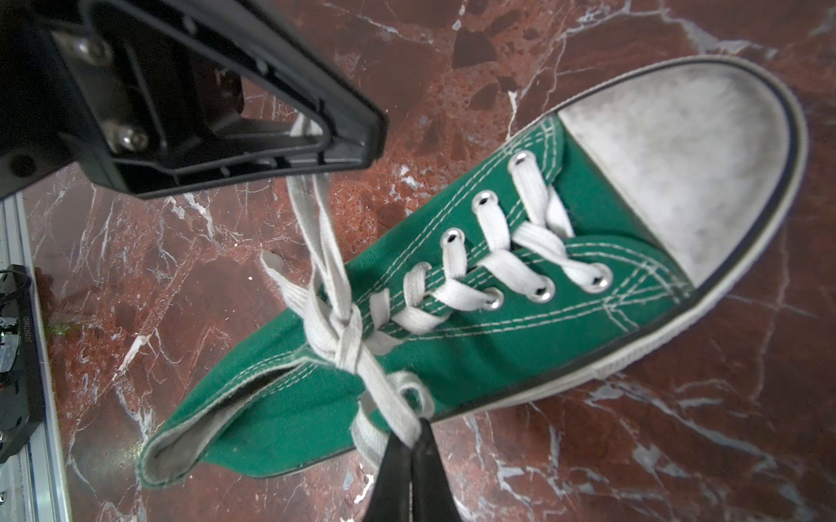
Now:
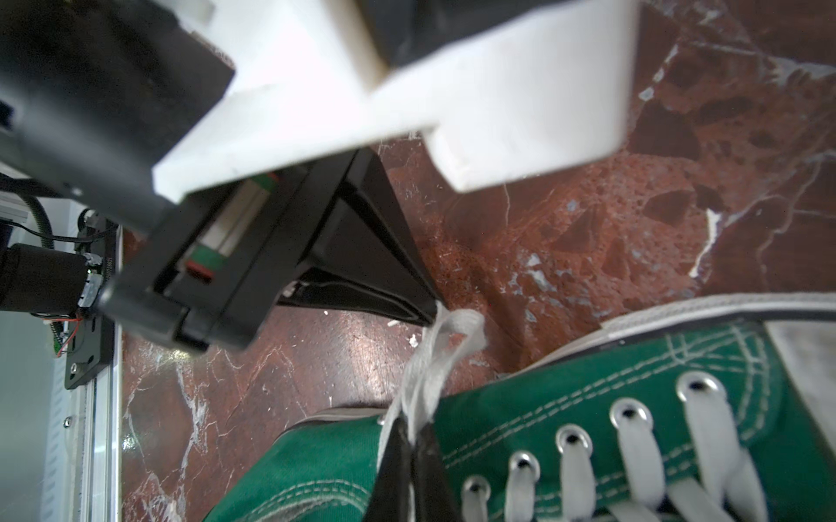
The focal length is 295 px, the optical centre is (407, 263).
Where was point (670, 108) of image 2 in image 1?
[473, 30]
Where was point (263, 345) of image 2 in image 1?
[199, 330]
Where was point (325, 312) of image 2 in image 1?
[250, 278]
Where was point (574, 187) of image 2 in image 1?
[422, 105]
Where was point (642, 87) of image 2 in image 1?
[453, 20]
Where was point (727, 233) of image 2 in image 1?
[523, 103]
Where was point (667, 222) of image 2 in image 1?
[485, 109]
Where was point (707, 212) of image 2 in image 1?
[508, 93]
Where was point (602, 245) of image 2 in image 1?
[448, 140]
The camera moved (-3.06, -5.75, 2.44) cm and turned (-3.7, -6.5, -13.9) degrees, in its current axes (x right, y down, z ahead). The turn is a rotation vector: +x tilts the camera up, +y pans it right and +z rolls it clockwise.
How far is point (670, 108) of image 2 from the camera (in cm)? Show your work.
In image 1: (473, 30)
Lens distortion: small, but non-square pixels can throw off triangulation
Depth by eye ~ 13.3 cm
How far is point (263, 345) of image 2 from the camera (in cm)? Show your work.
In image 1: (199, 330)
Lens distortion: small
With the camera's turn undone = (199, 330) rotated by (3.7, 6.5, 13.9) degrees = (240, 263)
Parallax in y = 263 - 345 = -82 px
Pixels from centre = 263 - 263 = 0 px
Depth = (focal length * move down - pixels from centre * move ahead) / parallax = (295 * (-5.75) - 0 * 2.44) / (-82) = (-1696.25 - 0) / (-82) = -1696.25 / (-82) = 20.7 cm
